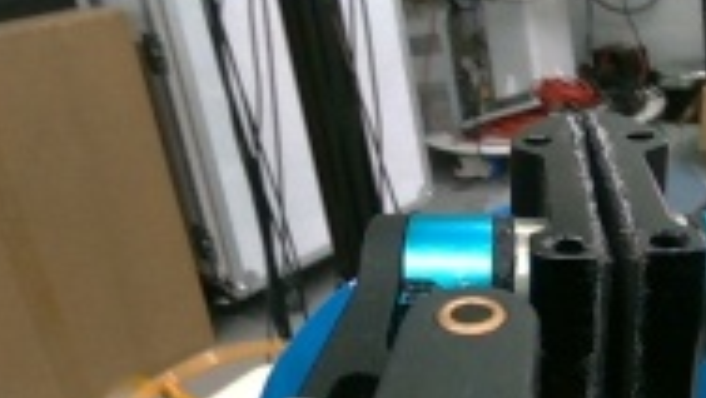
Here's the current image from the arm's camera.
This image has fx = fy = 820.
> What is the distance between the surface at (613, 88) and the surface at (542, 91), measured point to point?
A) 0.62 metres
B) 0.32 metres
B) 0.32 metres
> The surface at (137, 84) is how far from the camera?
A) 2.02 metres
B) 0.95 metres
A) 2.02 metres
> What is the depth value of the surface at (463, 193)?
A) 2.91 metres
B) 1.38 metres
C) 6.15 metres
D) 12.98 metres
A) 2.91 metres
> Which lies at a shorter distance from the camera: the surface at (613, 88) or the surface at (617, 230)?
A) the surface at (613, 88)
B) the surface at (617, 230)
B) the surface at (617, 230)
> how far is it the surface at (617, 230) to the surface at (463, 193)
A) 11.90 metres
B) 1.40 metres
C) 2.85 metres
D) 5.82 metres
C) 2.85 metres
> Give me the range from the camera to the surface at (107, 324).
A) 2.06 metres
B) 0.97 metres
A) 2.06 metres
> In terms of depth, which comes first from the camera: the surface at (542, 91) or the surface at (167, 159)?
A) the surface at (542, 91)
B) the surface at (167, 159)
B) the surface at (167, 159)
